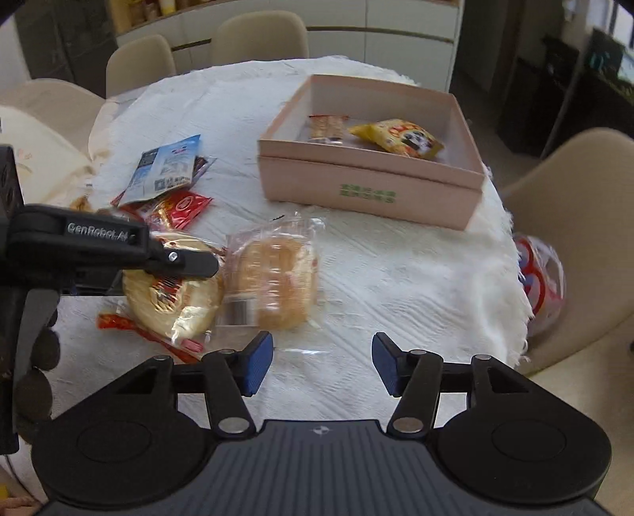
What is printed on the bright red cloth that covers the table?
The tablecloth is white rather than red, and no print is visible on it.
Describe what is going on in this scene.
A black gripper is held over a table covered with a white cloth, where several packaged snacks lie near an open pale pink box. The box already holds a couple of small packets. Beige chairs surround the table, and there are white cabinets in the background.
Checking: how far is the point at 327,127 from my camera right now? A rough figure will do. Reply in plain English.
It's roughly 13 inches from the lens.
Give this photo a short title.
Packaged snacks beside an open box
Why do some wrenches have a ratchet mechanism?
A ratchet lets you keep turning a fastener in one direction without lifting the wrench off and repositioning it after each swing.
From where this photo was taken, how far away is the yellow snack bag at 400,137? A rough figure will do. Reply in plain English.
Approximately 12 inches.
